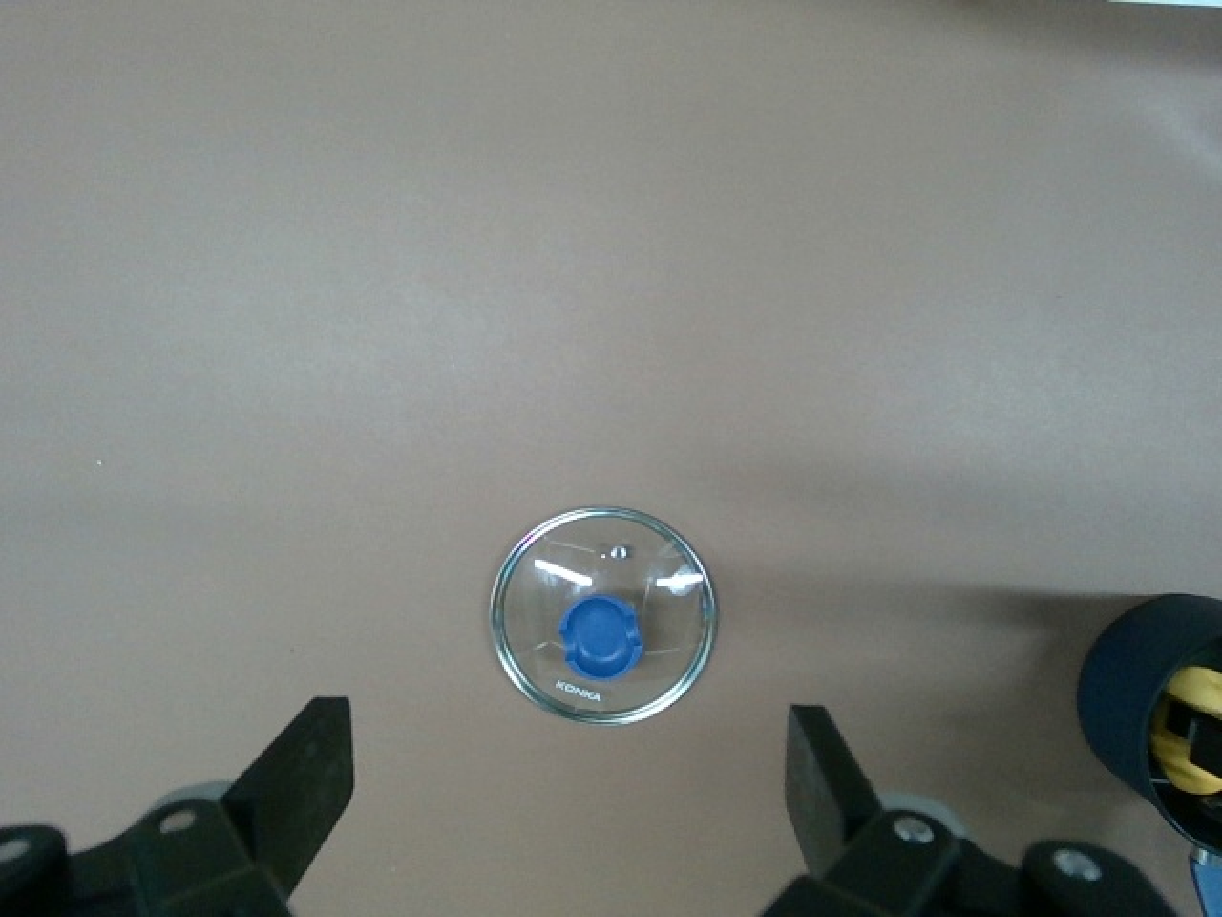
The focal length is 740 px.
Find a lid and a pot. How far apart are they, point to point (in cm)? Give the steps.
Lid: pixel (602, 616), depth ~ 52.4 cm
Pot: pixel (1137, 688), depth ~ 50.8 cm
Difference in the image plane ~ 37.4 cm
Depth difference = 52.4 - 50.8 = 1.6 cm
Distance = sqrt(difference in the image plane**2 + depth difference**2) = sqrt(37.4**2 + 1.6**2) = 37.4 cm
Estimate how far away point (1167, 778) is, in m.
0.520
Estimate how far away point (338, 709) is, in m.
0.146
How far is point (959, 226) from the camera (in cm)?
54.6
